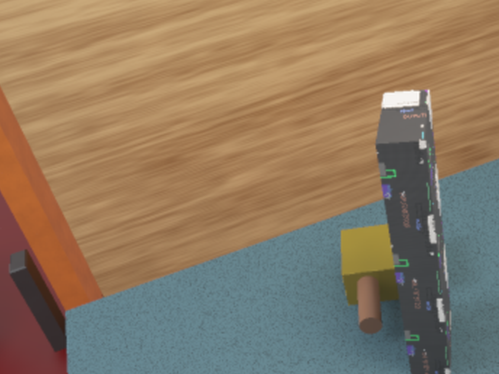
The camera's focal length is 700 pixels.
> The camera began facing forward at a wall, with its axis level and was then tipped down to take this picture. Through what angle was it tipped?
32 deg
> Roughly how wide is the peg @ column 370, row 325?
2.1 centimeters
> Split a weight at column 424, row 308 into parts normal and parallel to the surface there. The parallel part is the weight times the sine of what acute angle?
90 deg
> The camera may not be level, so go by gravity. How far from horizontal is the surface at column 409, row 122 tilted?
0 deg
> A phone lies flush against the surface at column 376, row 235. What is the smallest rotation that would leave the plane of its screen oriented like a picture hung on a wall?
90 deg
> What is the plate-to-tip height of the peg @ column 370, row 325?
5.7 centimeters
